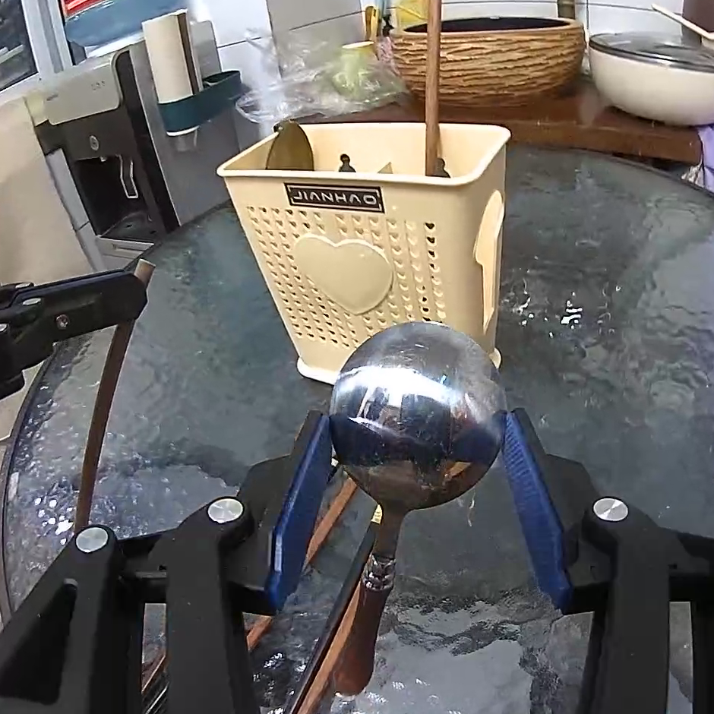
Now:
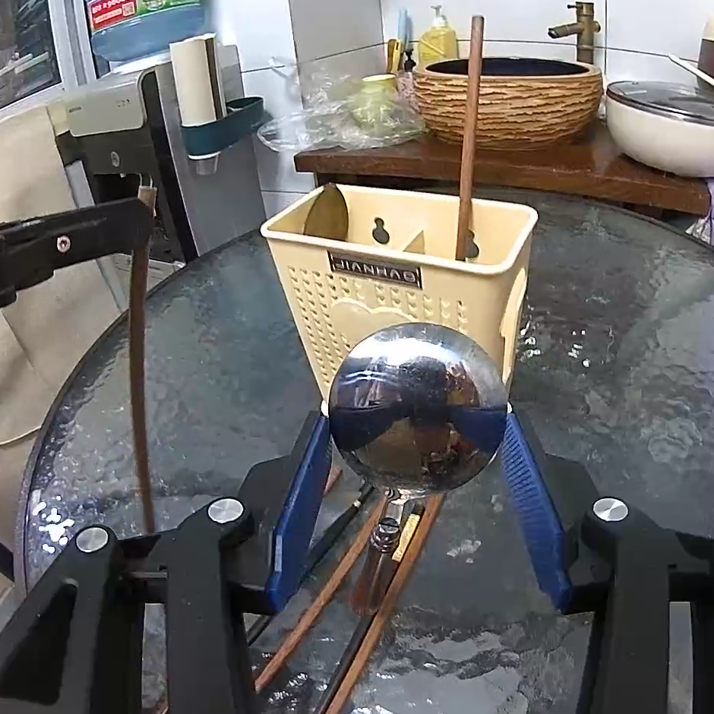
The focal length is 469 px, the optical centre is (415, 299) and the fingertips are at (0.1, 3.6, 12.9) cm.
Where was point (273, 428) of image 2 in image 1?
[247, 389]
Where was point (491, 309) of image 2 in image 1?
[461, 228]
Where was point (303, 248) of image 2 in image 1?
[259, 182]
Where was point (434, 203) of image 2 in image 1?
[400, 132]
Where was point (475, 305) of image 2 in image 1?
[443, 225]
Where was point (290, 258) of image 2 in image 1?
[248, 197]
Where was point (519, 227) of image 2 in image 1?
[489, 144]
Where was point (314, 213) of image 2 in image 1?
[276, 153]
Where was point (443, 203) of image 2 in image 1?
[409, 132]
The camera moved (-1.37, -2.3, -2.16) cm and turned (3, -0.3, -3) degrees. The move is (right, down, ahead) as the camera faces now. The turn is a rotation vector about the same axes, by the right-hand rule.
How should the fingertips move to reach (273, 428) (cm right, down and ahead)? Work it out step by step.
Same point in image 1: (247, 389)
Lens distortion: small
Without the rotation = (247, 389) rotated by (-3, 0.3, 3) degrees = (243, 406)
Shift in x = 243 − 273 = -30 px
Pixels from centre = 243 − 415 = -172 px
Depth = (focal length × move right − pixels from centre × move ahead) ÷ shift = (469 × (-1.37) − (-172) × (-2.16)) ÷ (-30) = (-642.53 − 371.52) ÷ (-30) = -1014.05 ÷ (-30) = 33.8 cm
Right of the camera ≈ -10.8 cm
Down from the camera ≈ 9.8 cm
From the fingertips = (right, down, depth) − fingertips = (-10.8, 9.8, 33.8) − (0.1, 3.6, 12.9) = (-10.9, 6.2, 20.9) cm
Would the fingertips close on that exact spot? no
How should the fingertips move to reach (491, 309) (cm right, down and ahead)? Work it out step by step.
Same point in image 1: (461, 228)
Lens distortion: small
Without the rotation = (461, 228) rotated by (-3, 0.3, 3) degrees = (466, 255)
Shift in y = 255 − 309 = -54 px
Pixels from centre = 255 − 299 = -44 px
Depth = (focal length × move down − pixels from centre × move ahead) ÷ shift = (469 × (-2.3) − (-44) × (-2.16)) ÷ (-54) = (-1078.7 − 95.04) ÷ (-54) = -1173.74 ÷ (-54) = 21.7 cm
Right of the camera = (x − centre x) × depth ÷ focal length = (491 − 415) × 21.7 ÷ 469 = 3.5 cm
Down from the camera = (y − centre y) × depth ÷ focal length = (309 − 299) × 21.7 ÷ 469 = 0.5 cm
From the fingertips = (right, down, depth) − fingertips = (3.5, 0.5, 21.7) − (0.1, 3.6, 12.9) = (3.4, -3.1, 8.8) cm
Would the fingertips close on that exact spot? no
